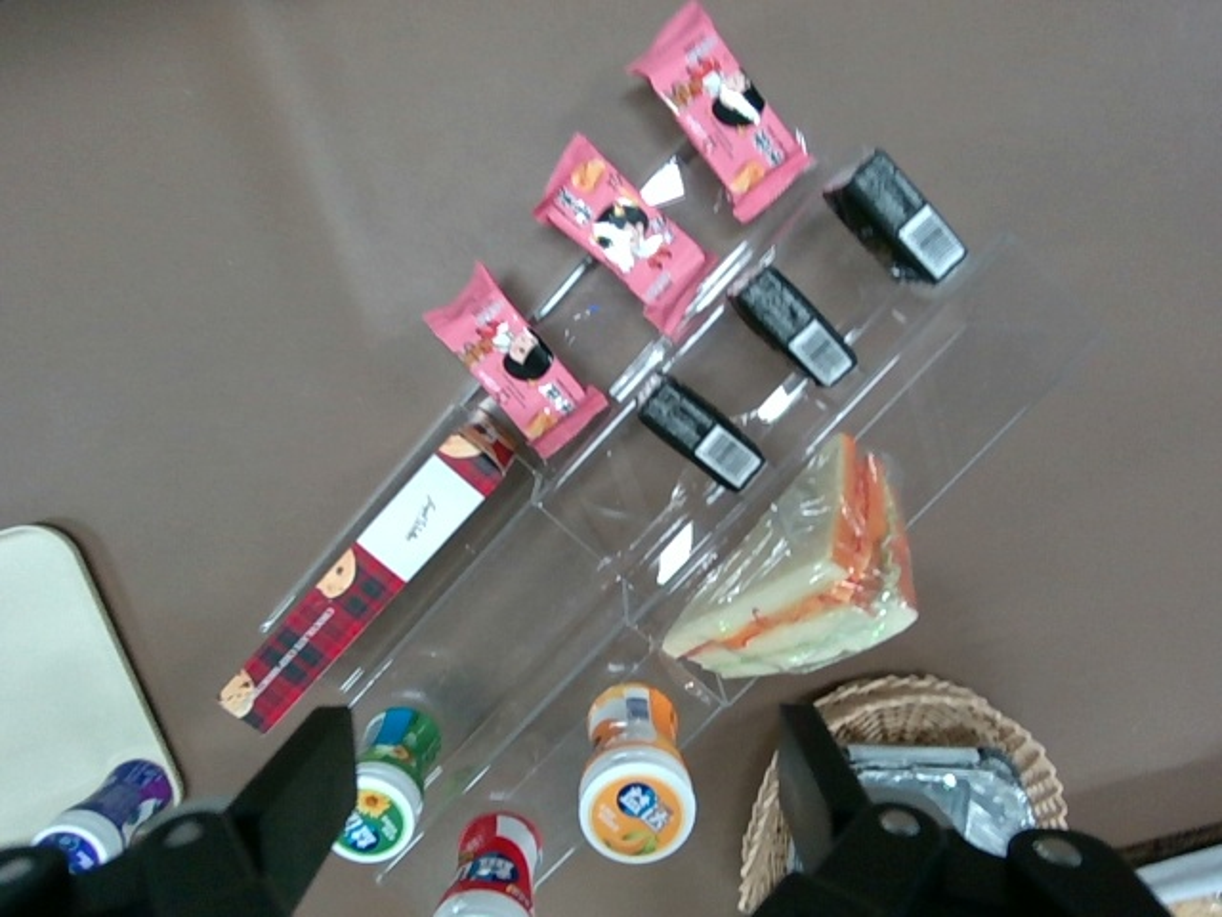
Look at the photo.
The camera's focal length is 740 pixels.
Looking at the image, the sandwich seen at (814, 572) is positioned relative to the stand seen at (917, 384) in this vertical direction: down.
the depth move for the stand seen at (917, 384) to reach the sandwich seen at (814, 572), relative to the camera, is closer
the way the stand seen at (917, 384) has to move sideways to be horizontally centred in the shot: left.
